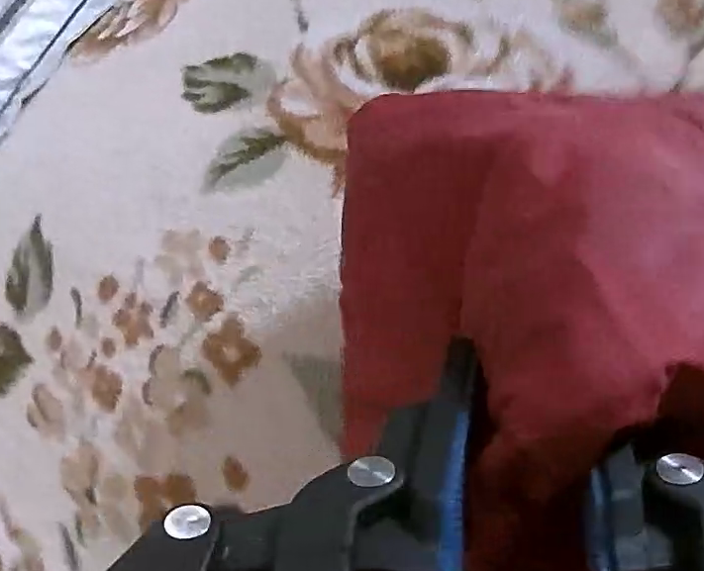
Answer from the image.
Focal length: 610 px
Which is the closer of the two, the spot at (337, 497) or the spot at (401, 374)? The spot at (337, 497)
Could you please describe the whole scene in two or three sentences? A piece of red cloth lies on a cream surface patterned with brown flowers and green leaves. The black jaws of a gripper, with blue on their inner sides, reach in from the bottom of the view over the cloth. Part of something whitish with dark lines shows in the top left corner.
Identify the one closer to the camera: the spot at (626, 474) or the spot at (90, 317). The spot at (626, 474)
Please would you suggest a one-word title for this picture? Grasping
How far does the point near (612, 236) lie from the point of view of this shot? 9.8 centimeters
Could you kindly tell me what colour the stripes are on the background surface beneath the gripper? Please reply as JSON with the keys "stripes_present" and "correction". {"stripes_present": false, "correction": "The surface has a pattern of flowers and leaves, not stripes."}
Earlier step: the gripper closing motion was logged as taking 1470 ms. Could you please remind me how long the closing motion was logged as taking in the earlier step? It took 1470 ms.
Tell me by how much the spot at (410, 6) is farther from the camera than the spot at (687, 333). 18.4 centimeters
